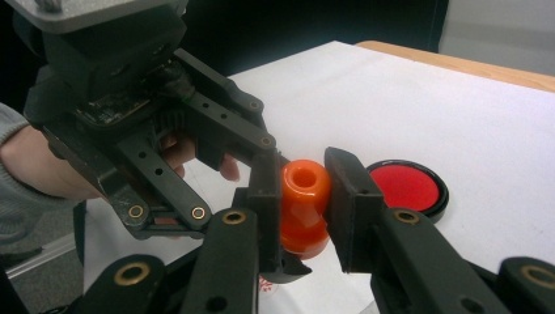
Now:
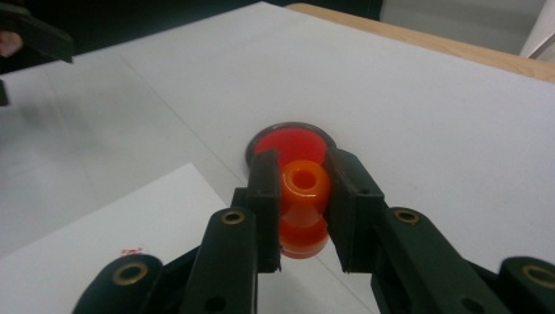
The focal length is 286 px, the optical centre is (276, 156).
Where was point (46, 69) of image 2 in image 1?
hidden
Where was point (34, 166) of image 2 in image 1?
hidden
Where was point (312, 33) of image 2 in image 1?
[391, 71]
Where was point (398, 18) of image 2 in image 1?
[457, 48]
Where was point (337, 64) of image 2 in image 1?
[424, 102]
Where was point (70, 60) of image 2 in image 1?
hidden
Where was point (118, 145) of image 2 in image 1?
hidden
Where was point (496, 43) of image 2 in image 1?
out of view
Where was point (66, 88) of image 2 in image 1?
hidden
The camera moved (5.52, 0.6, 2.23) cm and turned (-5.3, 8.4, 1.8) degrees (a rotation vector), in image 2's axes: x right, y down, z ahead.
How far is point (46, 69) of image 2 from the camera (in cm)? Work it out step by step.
In image 1: hidden, so can't triangulate
Estimated depth: about 39.3 cm
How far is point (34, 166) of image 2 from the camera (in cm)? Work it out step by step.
In image 1: hidden, so can't triangulate
Estimated depth: about 24.5 cm
